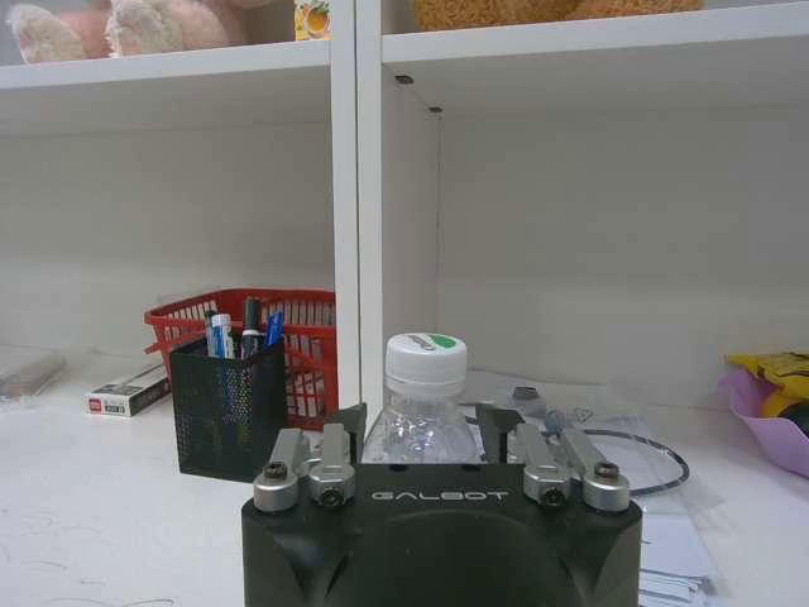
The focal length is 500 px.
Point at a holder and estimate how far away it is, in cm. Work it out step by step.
Pixel: (229, 410)
Opposite edges: (175, 414), (287, 409)
Apparent span = √((287 − 175)² + (414 − 409)²) = 112 px
Real span ≈ 9.7 cm
Depth = focal length × real span ÷ apparent span = 500 × 9.7 ÷ 112 = 43.3 cm
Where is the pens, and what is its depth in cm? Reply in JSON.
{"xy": [252, 320], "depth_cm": 45.9}
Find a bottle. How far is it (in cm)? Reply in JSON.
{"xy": [425, 412], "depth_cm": 20.1}
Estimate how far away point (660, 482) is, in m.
0.38
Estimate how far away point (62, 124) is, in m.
0.61
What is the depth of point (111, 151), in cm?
68.4
